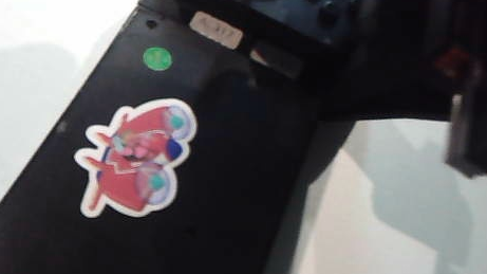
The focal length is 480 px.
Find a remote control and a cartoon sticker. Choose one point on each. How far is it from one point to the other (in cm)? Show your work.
Remote control: pixel (175, 258), depth ≈ 14.4 cm
Cartoon sticker: pixel (135, 156), depth ≈ 15.5 cm
Difference across the image ≈ 3.4 cm
Depth difference = 15.5 - 14.4 = 1.1 cm
Total distance = sqrt(difference across the image^2 + depth difference^2) = sqrt(3.4^2 + 1.1^2) = 3.6 cm
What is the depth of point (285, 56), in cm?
18.2
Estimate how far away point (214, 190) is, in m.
0.155
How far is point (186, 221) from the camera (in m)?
0.149
